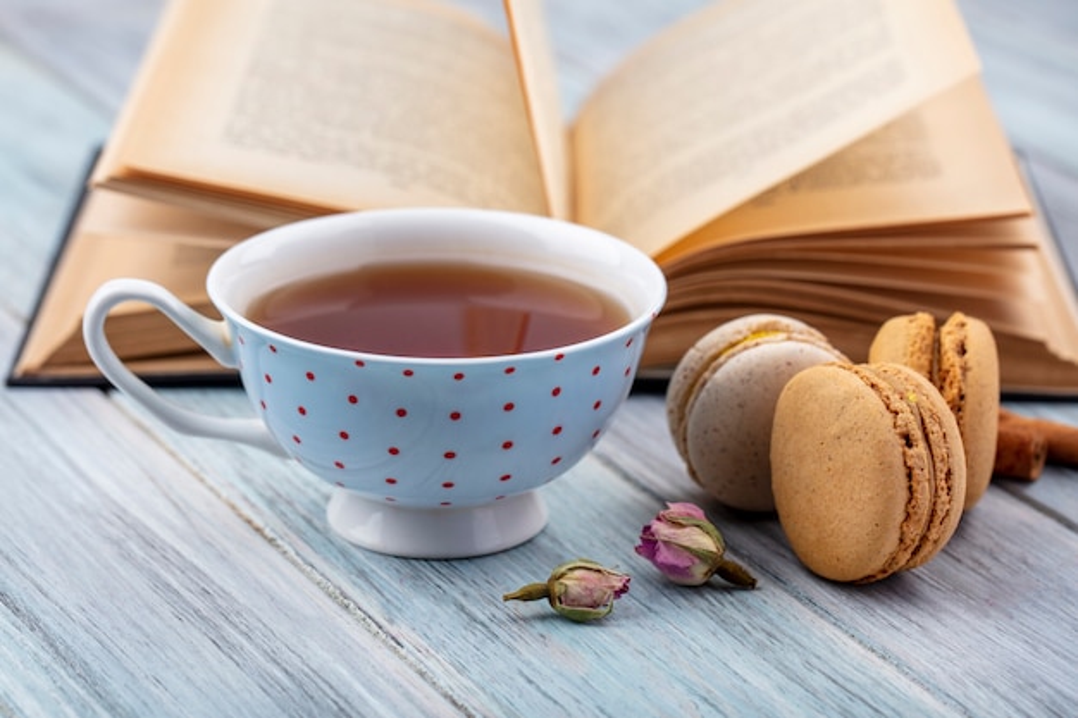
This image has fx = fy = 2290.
**Question:** The macaron at (865, 470): how wide? Use cm.
**Answer:** 4.5 cm

**Question:** How long is the pedestal foot of cup physically? Use cm.
**Answer:** 4.7 cm

**Question:** Can I get the width of the cinnamon stick at (1020, 450)? Use cm.
**Answer:** 1.5 cm

**Question:** Give me the longest visible dimension of the rim of teacup at (431, 214). Use cm.
**Answer:** 9.9 cm

**Question:** Give me the longest visible dimension of the white teacup at (408, 410). Use cm.
**Answer:** 11.5 cm

**Question:** how far away is the white teacup at (408, 410) from the camera in this shot
Use cm.
**Answer:** 47.0 cm

**Question:** How far back from the lens is the cinnamon stick at (1020, 450)? Use cm.
**Answer:** 54.5 cm

